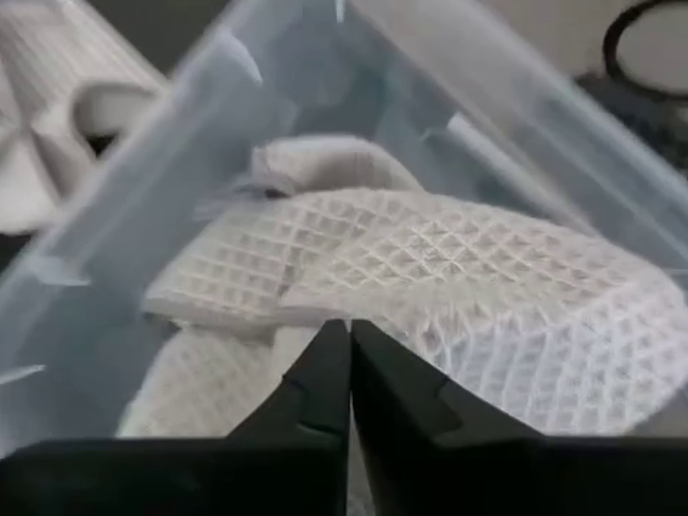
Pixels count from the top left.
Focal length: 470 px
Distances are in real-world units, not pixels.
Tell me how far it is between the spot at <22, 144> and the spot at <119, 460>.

0.280 meters.

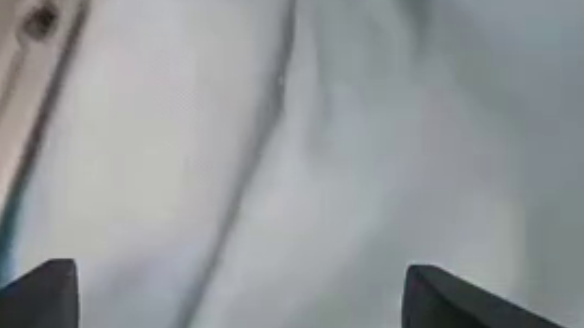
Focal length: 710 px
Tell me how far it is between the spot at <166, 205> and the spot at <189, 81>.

0.026 meters.

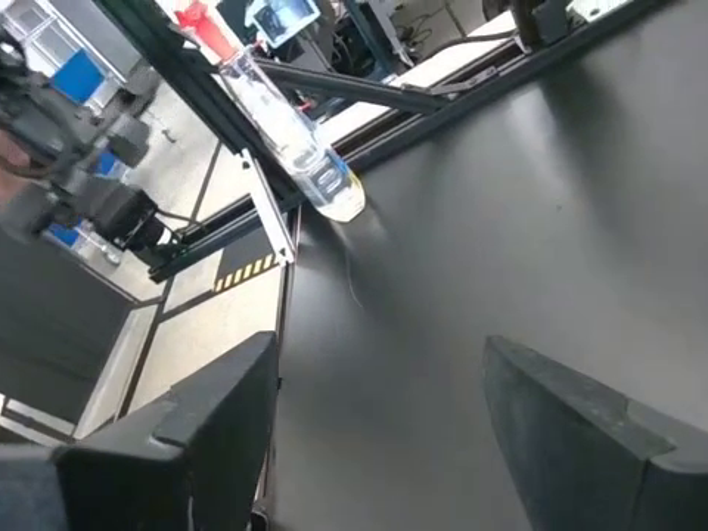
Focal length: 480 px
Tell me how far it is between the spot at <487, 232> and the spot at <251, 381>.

0.378 meters.

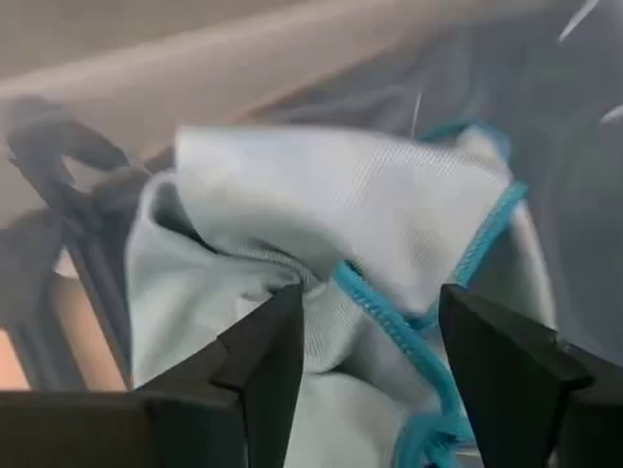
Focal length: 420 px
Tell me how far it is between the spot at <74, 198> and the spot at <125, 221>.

0.037 meters.

